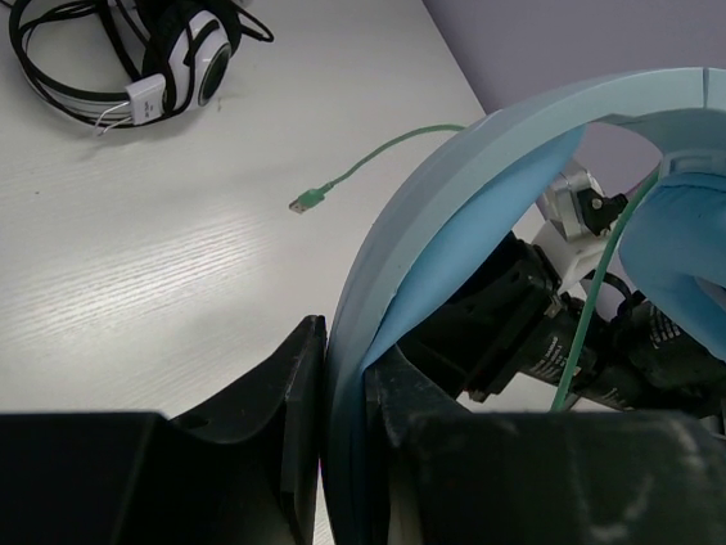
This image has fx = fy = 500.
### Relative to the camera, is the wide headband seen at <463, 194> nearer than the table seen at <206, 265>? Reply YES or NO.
YES

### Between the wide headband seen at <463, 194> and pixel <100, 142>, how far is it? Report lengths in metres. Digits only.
0.448

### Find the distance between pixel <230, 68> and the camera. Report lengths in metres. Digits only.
0.562

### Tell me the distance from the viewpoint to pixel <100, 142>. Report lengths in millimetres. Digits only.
455

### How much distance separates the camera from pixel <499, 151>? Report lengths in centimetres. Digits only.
10.4

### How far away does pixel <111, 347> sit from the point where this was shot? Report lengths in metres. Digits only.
0.404

